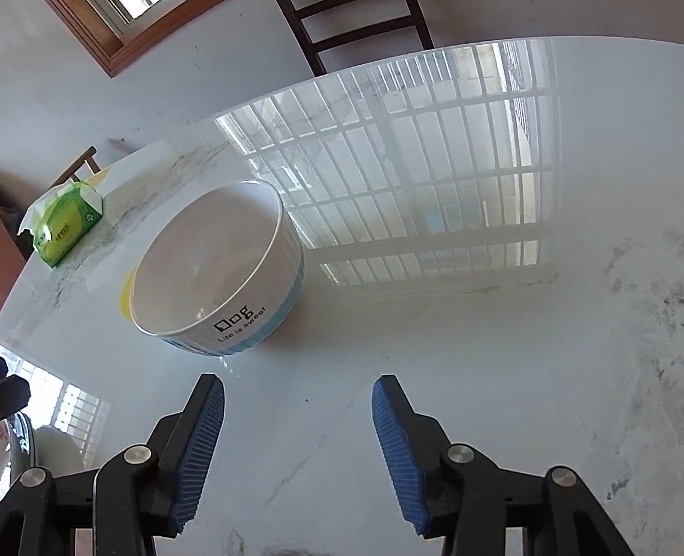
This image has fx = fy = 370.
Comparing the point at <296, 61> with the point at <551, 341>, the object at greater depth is the point at <296, 61>.
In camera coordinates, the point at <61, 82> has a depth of 98.4 cm.
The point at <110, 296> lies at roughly 33.6 cm from the camera.
